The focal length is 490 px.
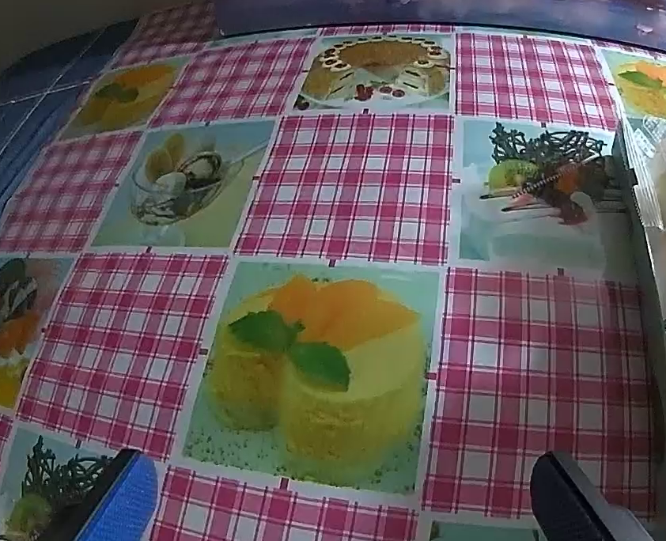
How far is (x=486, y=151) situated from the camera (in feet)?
0.96

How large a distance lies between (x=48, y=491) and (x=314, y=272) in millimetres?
196

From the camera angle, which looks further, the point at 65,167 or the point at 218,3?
the point at 218,3

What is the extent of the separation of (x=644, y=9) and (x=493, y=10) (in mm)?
140

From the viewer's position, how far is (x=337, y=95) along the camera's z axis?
349 millimetres

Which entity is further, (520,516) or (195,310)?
(195,310)

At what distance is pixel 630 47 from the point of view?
344 mm

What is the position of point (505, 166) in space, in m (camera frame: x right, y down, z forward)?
(0.106, -0.066, 0.283)

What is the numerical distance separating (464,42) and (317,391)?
0.31 meters

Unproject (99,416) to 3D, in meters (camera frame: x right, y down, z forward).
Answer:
(-0.130, 0.078, 0.237)

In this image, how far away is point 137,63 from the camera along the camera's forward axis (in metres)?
0.46

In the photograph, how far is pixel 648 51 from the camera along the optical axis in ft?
1.11

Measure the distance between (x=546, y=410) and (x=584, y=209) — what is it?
126mm

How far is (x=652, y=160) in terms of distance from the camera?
21.6cm

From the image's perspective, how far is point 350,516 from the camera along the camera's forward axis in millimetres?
188

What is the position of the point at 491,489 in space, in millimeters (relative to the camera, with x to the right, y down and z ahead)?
(68, 92, 183)

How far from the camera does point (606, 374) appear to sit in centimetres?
20.0

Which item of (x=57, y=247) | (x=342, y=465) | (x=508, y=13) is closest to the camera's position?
(x=342, y=465)

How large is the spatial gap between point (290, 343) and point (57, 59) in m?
0.58

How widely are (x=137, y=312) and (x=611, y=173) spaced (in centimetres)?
30.4

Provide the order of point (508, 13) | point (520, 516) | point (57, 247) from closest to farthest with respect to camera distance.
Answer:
1. point (520, 516)
2. point (57, 247)
3. point (508, 13)

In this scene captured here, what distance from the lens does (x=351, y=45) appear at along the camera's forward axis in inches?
15.30
